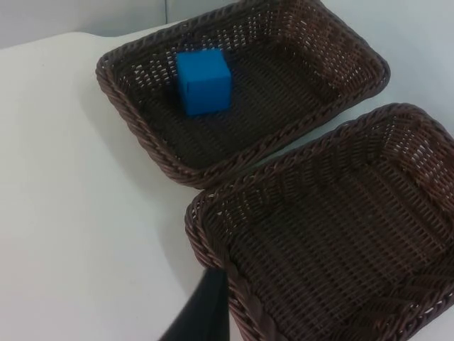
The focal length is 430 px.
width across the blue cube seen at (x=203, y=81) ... 2.3 in
